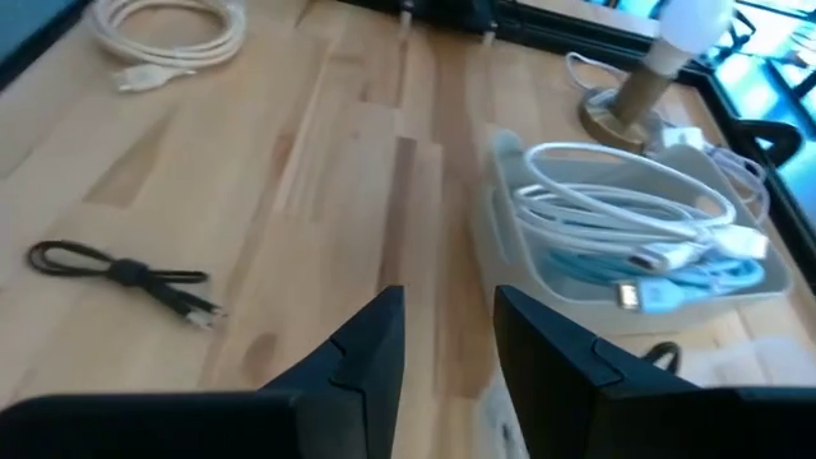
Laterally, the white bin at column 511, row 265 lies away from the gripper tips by 4.8 cm right.
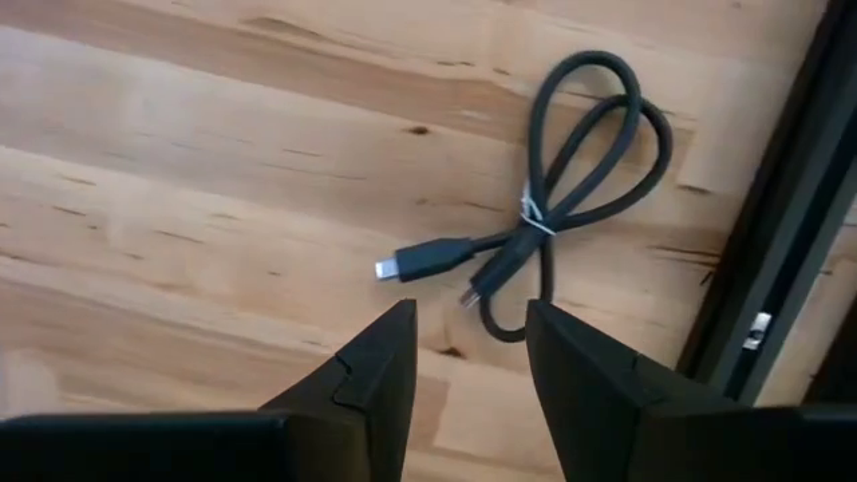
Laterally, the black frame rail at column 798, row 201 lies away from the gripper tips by 11.2 cm right.
